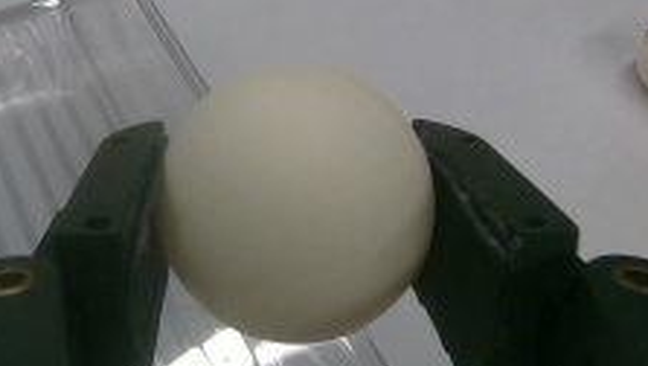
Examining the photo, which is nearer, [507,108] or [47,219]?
[47,219]

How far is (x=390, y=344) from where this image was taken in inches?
8.20

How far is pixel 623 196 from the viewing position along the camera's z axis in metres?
0.260

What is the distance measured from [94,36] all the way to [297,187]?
0.209 metres

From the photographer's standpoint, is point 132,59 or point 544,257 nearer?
point 544,257

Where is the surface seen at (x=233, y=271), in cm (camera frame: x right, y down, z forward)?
(-1.1, 1.0, 7.3)

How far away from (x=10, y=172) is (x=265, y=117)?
17.1cm

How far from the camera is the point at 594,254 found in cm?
24.3

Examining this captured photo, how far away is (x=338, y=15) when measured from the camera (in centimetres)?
28.1

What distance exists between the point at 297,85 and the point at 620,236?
20.6 cm

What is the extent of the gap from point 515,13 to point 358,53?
85 millimetres

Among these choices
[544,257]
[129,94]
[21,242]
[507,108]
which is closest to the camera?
[544,257]

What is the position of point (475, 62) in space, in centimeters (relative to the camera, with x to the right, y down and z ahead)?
(6.4, -5.3, 28.2)

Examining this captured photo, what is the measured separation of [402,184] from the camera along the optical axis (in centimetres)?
7.6

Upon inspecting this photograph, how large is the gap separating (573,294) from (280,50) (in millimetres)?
212

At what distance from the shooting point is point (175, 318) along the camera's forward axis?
7.77 inches

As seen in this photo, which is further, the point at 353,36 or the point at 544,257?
the point at 353,36

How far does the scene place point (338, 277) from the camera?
0.073 metres

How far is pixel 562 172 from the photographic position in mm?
260

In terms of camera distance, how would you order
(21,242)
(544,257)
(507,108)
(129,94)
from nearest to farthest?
1. (544,257)
2. (21,242)
3. (129,94)
4. (507,108)

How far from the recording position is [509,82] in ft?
0.919

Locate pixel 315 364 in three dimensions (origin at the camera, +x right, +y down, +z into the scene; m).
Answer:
(-0.004, 0.055, 0.199)

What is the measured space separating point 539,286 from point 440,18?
0.244 m
